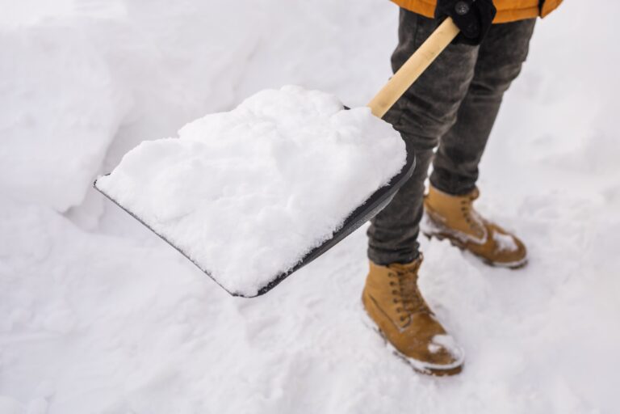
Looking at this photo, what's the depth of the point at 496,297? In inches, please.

78 in

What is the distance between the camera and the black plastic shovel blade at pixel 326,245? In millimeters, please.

1344 mm

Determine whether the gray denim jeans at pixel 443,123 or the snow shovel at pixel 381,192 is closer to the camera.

The snow shovel

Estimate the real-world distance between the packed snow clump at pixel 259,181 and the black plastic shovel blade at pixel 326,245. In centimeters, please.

15 cm

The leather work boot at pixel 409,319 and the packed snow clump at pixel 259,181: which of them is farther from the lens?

The leather work boot

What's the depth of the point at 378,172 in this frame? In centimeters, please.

140 cm

